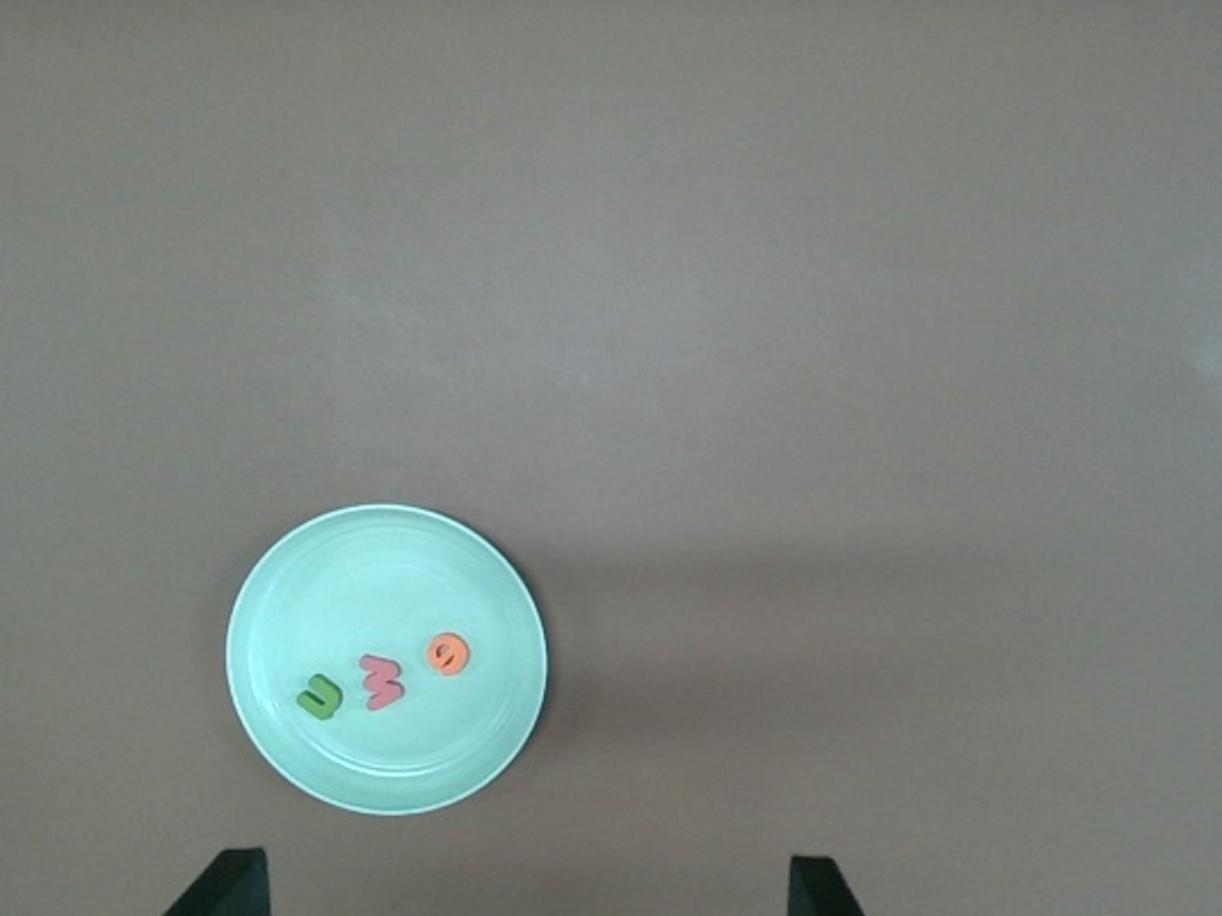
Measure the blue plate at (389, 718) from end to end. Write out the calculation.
Real size ≈ 19.9 cm
Endpoints: (227, 660), (547, 660)
Size in pixels = 547 - 227 = 320 px
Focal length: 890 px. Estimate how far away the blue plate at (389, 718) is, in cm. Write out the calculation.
Depth = focal length · real size / size in pixels = 890 · 19.9 / 320 = 55.3 cm
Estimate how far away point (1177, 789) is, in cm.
58.6
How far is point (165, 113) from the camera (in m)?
0.531
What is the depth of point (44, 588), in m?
0.569
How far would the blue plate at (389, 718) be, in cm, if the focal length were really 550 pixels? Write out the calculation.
Depth = focal length · real size / size in pixels = 550 · 19.9 / 320 = 34.2 cm
